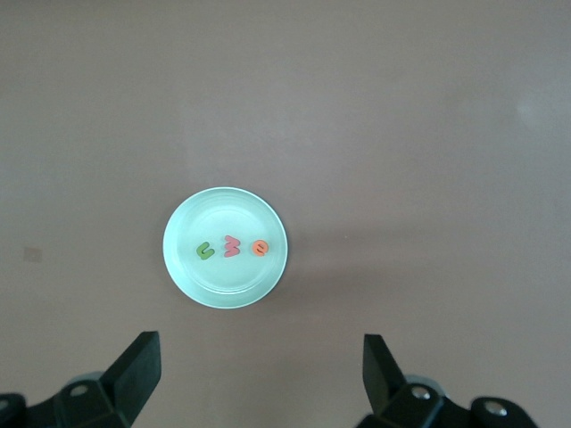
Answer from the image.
Query: At what distance from the camera does the point at (127,206) appear?
Result: 0.569 m
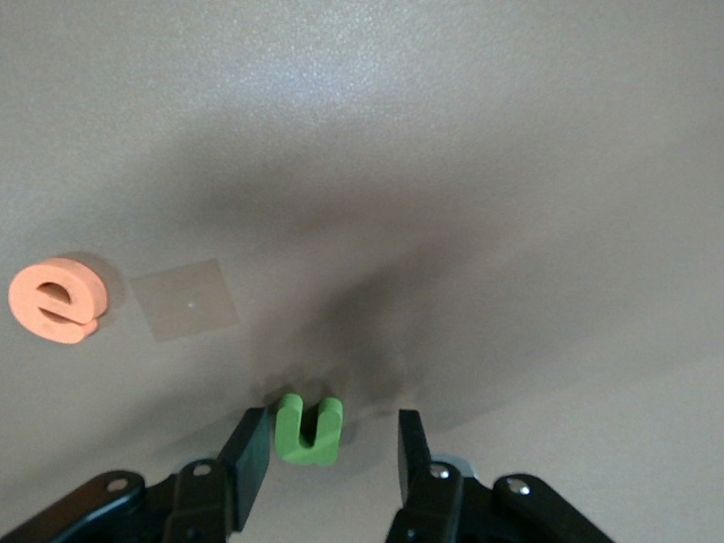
Query: At what distance from the camera does the point at (247,251) appear?
Result: 0.140 m
